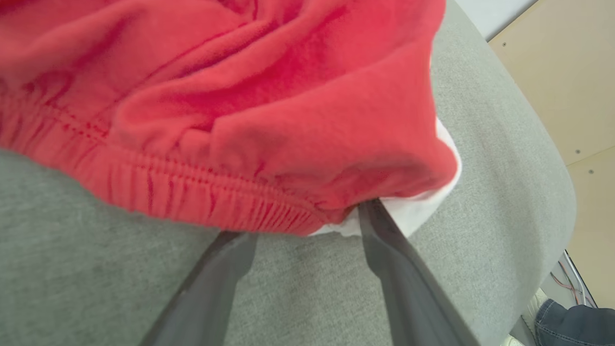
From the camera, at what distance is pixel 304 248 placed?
0.119 m

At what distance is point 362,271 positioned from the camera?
0.128 meters

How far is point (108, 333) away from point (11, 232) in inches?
1.64

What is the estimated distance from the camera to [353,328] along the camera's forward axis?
11.8 cm

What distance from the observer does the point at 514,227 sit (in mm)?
225

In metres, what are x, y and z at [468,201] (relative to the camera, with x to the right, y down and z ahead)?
(0.116, 0.021, 0.194)

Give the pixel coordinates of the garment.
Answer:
(232, 89)

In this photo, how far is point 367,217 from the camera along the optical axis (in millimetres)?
88

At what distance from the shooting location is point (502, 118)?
29.3cm

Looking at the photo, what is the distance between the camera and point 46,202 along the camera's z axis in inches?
3.20

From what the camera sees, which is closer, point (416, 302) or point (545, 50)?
point (416, 302)

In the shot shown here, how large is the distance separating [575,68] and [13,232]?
3.921 feet

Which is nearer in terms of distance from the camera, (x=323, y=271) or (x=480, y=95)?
(x=323, y=271)

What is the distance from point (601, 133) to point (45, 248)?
45.74 inches

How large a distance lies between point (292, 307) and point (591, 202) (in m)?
1.120

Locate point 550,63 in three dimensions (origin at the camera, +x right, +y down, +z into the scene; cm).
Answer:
(79.8, -36.0, 84.2)

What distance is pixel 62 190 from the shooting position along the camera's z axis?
0.084 meters

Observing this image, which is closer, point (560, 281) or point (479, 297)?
point (479, 297)
